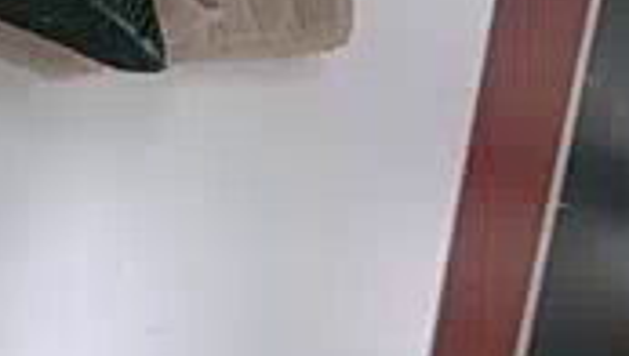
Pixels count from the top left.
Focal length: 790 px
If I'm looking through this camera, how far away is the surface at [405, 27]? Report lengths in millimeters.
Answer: 522 millimeters.
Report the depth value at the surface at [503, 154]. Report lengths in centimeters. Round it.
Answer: 257 centimeters.
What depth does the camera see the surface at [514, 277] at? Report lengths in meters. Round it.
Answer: 2.85 meters.
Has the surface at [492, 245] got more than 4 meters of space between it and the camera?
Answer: Nope.
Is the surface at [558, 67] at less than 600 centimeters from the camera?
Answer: Yep.
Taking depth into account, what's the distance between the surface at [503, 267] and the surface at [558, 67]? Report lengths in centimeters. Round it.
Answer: 76 centimeters.
